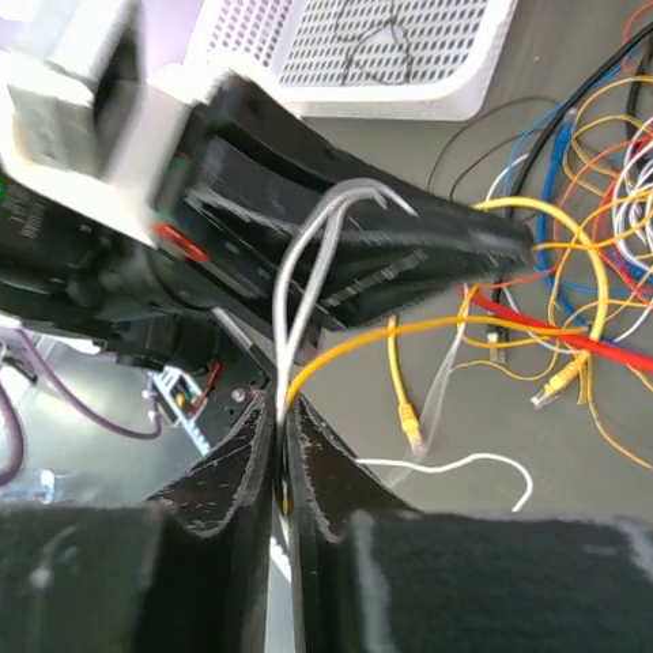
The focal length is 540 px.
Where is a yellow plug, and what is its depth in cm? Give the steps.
Pixel: (570, 373)
Opposite edges: (533, 405), (590, 354)
Size in pixels = √((590 - 533)² + (405 - 354)²) = 76 px
True size ≈ 5.5 cm
Depth = focal length · true size / size in pixels = 540 · 5.5 / 76 = 39.1 cm
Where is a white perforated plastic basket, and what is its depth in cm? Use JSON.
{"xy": [397, 60], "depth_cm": 54.7}
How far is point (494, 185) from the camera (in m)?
0.463
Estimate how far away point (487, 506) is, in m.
0.413
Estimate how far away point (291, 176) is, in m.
0.189
